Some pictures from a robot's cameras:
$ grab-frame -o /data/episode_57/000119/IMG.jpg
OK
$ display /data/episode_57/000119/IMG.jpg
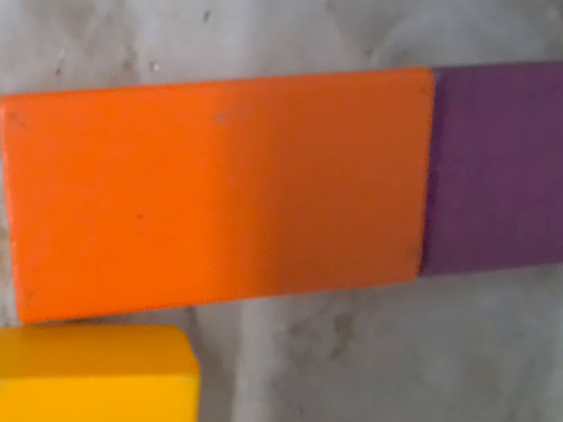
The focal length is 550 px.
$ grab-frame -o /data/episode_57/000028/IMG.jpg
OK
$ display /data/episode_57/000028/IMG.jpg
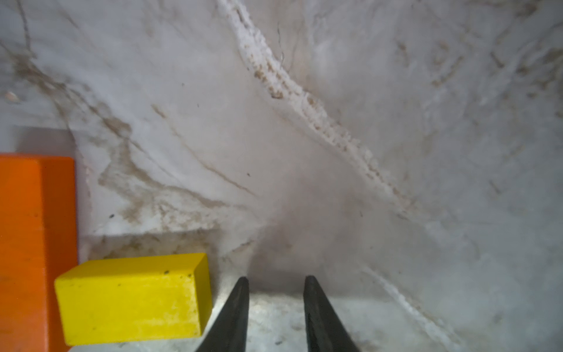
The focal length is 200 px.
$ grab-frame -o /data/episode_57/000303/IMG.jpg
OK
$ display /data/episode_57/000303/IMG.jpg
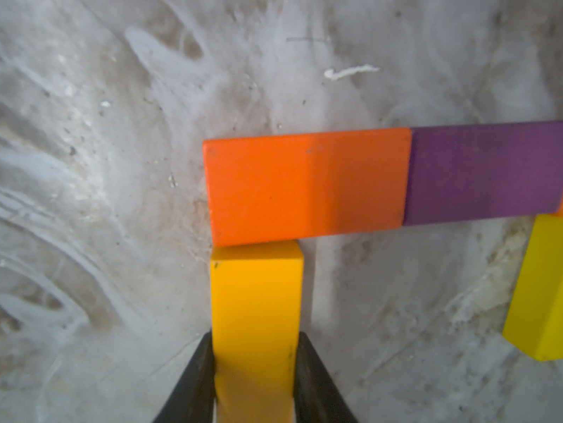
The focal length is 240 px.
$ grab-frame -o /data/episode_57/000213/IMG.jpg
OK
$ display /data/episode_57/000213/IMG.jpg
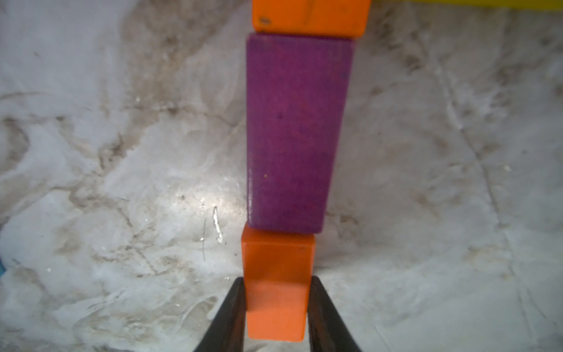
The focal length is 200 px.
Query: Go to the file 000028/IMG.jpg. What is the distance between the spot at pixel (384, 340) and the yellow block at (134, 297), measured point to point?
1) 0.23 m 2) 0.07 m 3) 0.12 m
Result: 3)
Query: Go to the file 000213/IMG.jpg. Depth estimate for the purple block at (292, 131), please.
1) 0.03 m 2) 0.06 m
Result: 2)
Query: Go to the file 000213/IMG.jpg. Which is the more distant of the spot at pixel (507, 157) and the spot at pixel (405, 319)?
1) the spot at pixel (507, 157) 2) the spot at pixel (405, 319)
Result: 2)
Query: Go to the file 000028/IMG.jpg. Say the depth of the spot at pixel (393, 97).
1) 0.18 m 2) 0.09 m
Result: 2)
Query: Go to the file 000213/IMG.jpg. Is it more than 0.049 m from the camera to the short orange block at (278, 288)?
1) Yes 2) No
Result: 1)
